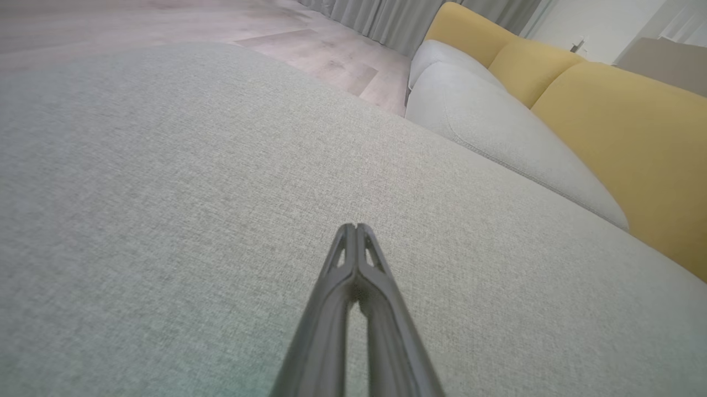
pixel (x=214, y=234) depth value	14.7 cm
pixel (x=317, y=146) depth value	23.7 cm
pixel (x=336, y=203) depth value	19.4 cm
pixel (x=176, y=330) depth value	11.4 cm
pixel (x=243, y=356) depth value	11.6 cm
